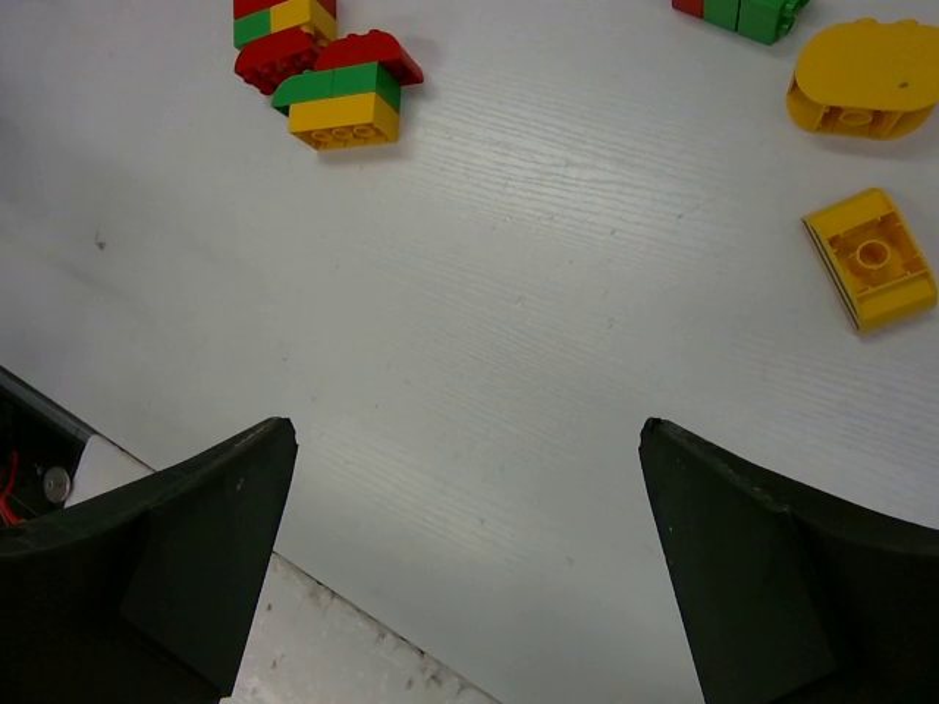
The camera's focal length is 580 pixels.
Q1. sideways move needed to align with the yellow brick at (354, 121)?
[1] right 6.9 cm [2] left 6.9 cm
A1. 2

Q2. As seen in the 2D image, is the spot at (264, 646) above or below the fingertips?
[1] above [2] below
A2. 2

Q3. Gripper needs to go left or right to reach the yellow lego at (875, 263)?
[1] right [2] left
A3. 1

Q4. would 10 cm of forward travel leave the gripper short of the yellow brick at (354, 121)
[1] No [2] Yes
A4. 2

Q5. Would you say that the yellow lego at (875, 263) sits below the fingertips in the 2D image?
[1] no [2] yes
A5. 1

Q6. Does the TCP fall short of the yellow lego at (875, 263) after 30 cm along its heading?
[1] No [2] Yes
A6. 1

